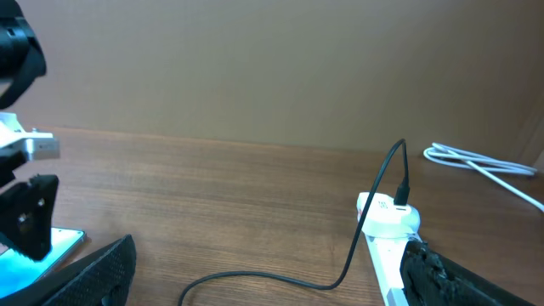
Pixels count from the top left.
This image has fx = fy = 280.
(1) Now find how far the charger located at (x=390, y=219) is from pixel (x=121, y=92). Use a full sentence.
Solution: Going straight from pixel (x=121, y=92) to the charger located at (x=390, y=219) covers 59.7 cm.
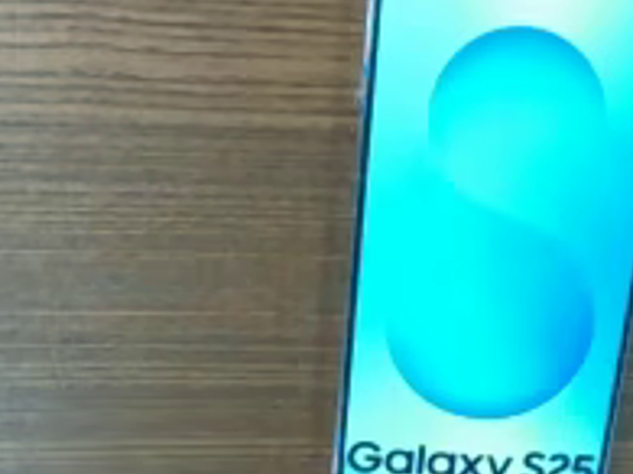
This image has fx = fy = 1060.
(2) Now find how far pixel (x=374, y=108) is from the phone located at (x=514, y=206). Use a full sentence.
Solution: Going straight from the phone located at (x=514, y=206) to pixel (x=374, y=108) covers 3.9 cm.
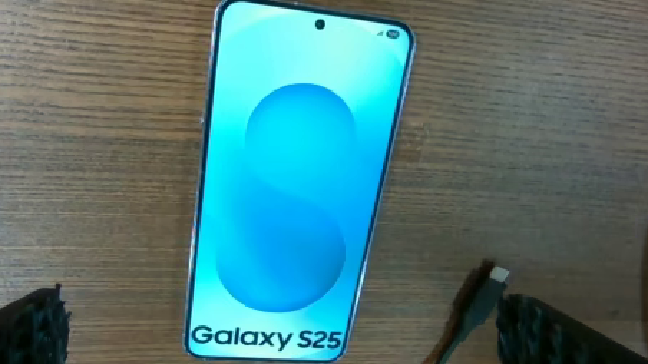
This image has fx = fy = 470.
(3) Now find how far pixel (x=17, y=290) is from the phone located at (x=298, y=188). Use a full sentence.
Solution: Going straight from the phone located at (x=298, y=188) to pixel (x=17, y=290) covers 11.7 cm.
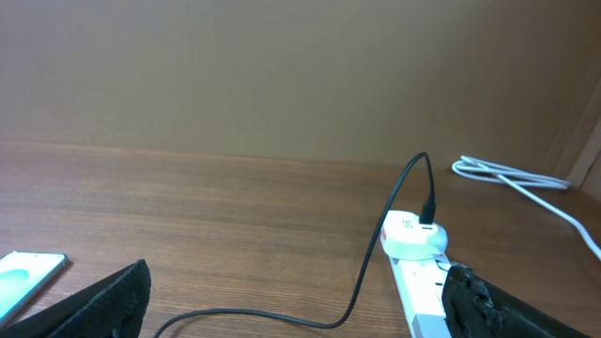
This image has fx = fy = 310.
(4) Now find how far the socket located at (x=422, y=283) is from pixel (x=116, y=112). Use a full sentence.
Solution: Going straight from pixel (x=116, y=112) to the socket located at (x=422, y=283) covers 62.2 cm.
